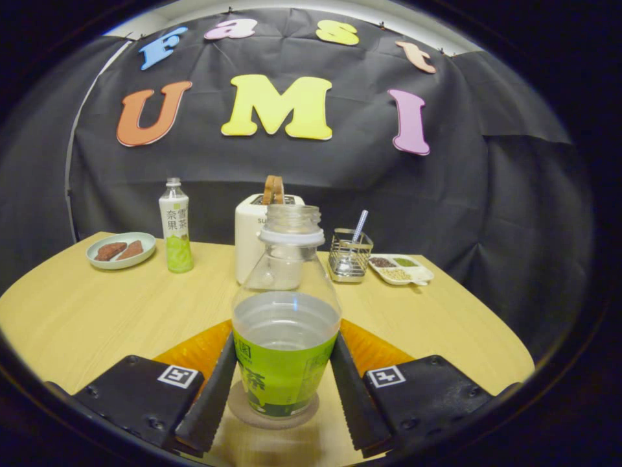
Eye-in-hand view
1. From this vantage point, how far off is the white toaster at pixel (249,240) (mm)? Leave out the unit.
313
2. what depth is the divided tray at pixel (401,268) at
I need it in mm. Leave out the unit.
487
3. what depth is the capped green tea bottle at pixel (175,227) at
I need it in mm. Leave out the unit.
327
